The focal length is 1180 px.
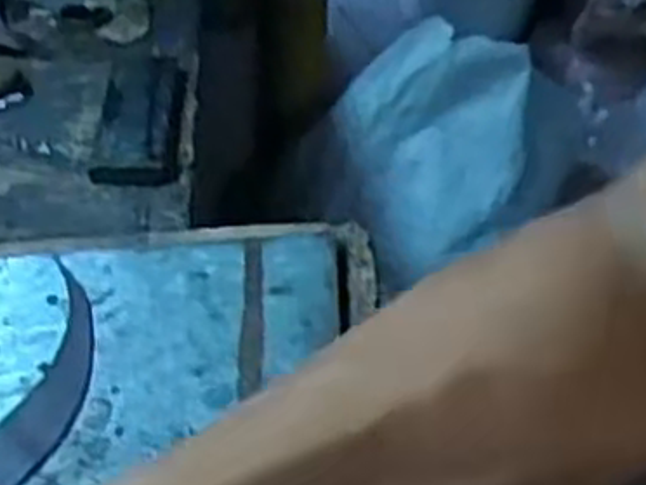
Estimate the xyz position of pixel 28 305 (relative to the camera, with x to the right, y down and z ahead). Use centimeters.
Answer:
(-16.6, 3.5, 65.8)

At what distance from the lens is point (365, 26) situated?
234.1cm

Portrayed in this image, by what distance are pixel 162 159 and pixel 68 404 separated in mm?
238

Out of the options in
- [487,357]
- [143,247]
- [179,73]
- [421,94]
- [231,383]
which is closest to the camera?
[487,357]

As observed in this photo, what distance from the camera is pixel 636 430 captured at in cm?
35.1

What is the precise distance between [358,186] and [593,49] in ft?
2.593

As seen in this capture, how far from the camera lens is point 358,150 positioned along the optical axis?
1.358 m

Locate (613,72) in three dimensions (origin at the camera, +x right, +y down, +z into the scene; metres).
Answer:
(0.471, -0.277, 1.978)

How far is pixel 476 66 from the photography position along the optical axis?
1328 mm

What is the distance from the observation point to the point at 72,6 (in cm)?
101.8

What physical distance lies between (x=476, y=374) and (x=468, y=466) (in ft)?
0.086

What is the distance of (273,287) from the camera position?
2.161 ft

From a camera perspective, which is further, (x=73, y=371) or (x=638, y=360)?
(x=73, y=371)

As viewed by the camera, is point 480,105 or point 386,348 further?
point 480,105

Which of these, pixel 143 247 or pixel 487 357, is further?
pixel 143 247

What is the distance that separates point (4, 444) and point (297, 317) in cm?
16.8

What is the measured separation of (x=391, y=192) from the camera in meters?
1.375

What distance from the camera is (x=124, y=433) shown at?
0.586m

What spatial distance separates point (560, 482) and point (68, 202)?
1.646ft

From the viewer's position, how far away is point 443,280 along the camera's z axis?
0.354 metres

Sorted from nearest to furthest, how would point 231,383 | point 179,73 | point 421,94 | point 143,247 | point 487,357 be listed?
point 487,357 → point 231,383 → point 143,247 → point 179,73 → point 421,94

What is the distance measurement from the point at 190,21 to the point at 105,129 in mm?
184

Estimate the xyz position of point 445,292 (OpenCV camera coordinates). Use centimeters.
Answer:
(3.5, 1.5, 34.9)
